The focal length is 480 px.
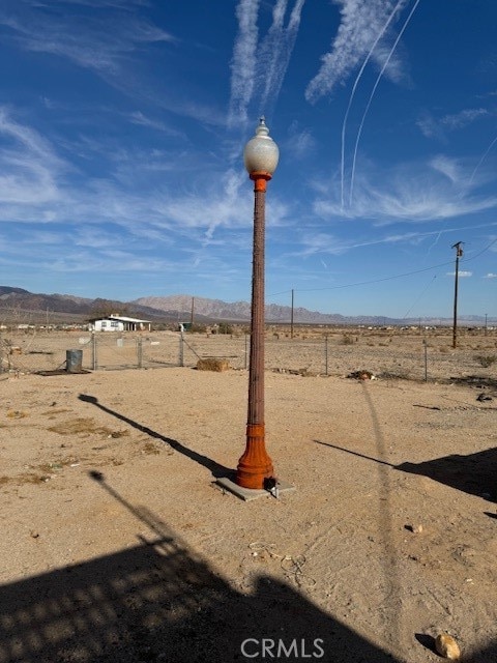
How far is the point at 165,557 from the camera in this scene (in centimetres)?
441

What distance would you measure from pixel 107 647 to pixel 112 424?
7.06 metres

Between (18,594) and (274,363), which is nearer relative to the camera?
(18,594)

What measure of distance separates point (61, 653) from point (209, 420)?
24.4 ft

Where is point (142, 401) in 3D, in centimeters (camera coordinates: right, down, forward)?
(-282, 186, 1267)

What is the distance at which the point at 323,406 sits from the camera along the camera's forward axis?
39.4ft

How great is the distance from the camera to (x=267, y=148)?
19.8 feet

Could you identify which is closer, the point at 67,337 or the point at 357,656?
the point at 357,656

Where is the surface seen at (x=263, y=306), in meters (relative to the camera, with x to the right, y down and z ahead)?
(0.19, -0.32, 6.11)

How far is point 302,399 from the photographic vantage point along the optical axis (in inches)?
516

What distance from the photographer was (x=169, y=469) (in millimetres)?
7086

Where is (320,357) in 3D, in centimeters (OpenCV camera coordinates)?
(432, 159, 2864)

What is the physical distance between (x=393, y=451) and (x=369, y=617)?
483 centimetres

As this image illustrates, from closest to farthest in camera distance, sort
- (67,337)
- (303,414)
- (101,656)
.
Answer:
(101,656), (303,414), (67,337)

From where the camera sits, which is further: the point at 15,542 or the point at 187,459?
the point at 187,459

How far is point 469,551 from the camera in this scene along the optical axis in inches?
179

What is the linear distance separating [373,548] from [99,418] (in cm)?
748

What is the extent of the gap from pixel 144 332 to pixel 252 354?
75.2 m

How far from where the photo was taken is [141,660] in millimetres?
3107

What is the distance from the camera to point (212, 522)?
5.20 metres

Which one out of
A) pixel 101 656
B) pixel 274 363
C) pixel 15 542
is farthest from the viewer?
pixel 274 363

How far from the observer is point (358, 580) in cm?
406

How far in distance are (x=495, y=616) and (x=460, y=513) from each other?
1942 mm
